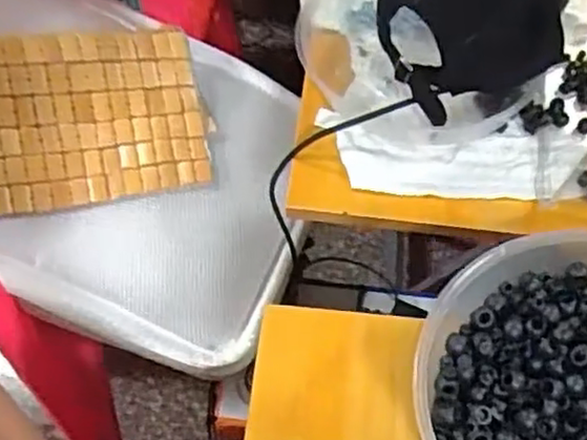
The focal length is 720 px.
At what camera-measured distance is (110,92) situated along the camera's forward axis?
2.811ft

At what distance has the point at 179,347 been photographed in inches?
28.30

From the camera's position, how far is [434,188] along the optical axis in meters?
0.643

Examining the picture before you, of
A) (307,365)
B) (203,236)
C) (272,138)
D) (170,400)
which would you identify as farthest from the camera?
(170,400)

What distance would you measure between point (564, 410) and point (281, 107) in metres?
0.594

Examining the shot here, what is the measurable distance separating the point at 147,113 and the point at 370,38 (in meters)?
0.274

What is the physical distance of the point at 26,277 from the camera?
738 millimetres

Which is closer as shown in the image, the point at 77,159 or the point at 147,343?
the point at 147,343

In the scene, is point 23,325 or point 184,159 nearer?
point 23,325

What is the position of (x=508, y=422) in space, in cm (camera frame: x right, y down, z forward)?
(13.2, 12.4, 41.7)

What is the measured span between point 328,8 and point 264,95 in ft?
0.668

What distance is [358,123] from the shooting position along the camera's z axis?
65.8cm

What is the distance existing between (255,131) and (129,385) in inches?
16.52

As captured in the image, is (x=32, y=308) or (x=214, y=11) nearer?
(x=32, y=308)

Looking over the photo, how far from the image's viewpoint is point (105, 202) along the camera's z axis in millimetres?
821

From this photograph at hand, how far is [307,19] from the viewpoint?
0.752 metres

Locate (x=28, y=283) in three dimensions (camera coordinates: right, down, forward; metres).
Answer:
(-0.249, 0.064, 0.736)

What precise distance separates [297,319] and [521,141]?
0.308 m

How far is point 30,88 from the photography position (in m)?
0.841

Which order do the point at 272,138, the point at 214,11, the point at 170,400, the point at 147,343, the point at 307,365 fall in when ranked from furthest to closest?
the point at 214,11 → the point at 170,400 → the point at 272,138 → the point at 147,343 → the point at 307,365

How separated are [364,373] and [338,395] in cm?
2.4

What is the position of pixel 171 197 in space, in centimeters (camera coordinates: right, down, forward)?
(-12.9, -2.1, 82.5)

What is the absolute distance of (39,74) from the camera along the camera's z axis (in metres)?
0.844
